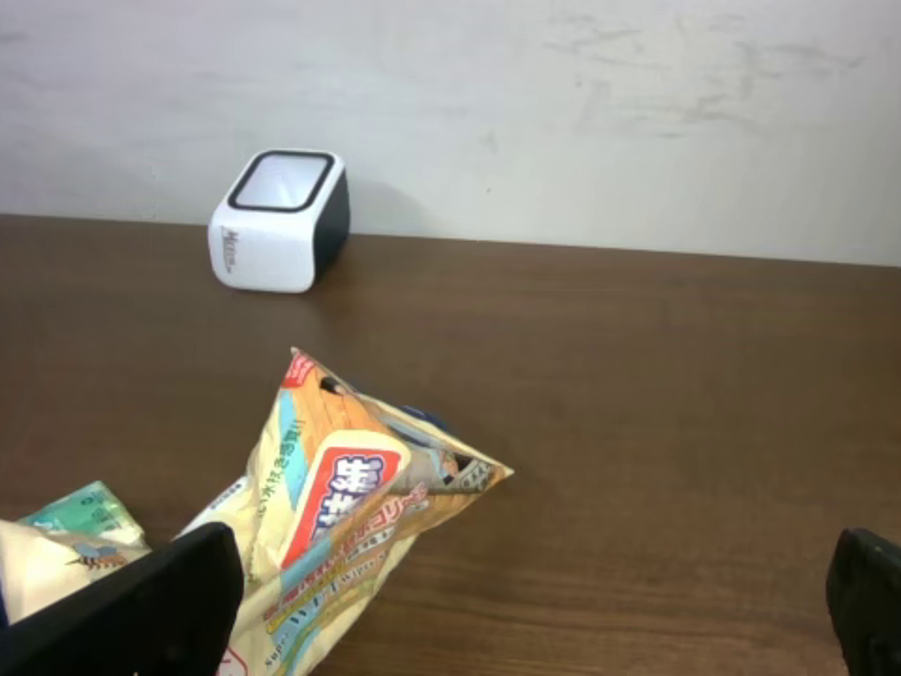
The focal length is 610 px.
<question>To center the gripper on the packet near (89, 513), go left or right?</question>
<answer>Left.</answer>
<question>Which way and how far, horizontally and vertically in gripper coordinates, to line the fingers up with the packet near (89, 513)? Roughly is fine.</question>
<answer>199 mm to the left; 113 mm down.</answer>
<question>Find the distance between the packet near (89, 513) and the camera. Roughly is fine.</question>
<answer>270 mm.</answer>
